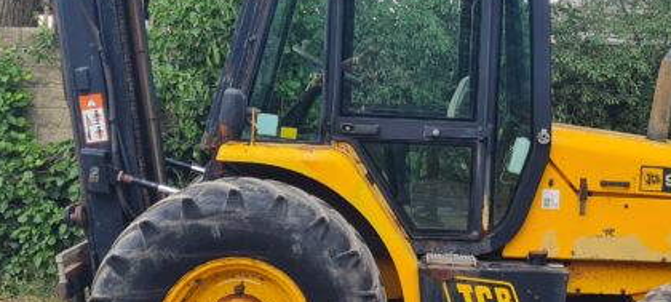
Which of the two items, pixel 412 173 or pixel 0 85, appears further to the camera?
pixel 0 85

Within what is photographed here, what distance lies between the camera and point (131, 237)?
4.59 m

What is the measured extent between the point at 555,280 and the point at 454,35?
3.87 feet

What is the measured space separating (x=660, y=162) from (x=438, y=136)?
109 centimetres

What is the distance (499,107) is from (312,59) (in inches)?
33.7

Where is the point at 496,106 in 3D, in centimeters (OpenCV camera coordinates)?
(71, -20, 482)

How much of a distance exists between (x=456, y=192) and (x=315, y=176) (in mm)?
639

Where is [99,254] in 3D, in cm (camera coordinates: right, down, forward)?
(-106, 47, 521)

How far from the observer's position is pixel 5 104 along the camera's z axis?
793cm

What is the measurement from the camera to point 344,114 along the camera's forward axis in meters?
4.84

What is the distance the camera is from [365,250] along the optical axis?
4.59 m

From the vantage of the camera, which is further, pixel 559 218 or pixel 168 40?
pixel 168 40

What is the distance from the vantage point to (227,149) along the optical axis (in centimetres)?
485

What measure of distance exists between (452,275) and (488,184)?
435 mm

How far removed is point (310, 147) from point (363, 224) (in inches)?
19.8

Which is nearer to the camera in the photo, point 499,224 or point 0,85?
point 499,224

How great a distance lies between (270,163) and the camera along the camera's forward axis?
15.7 feet

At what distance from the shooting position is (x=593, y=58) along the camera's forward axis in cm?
877

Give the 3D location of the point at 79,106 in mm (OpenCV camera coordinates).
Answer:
(-1141, -205, 5153)

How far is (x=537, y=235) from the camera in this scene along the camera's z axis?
495 centimetres

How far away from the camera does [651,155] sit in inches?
198
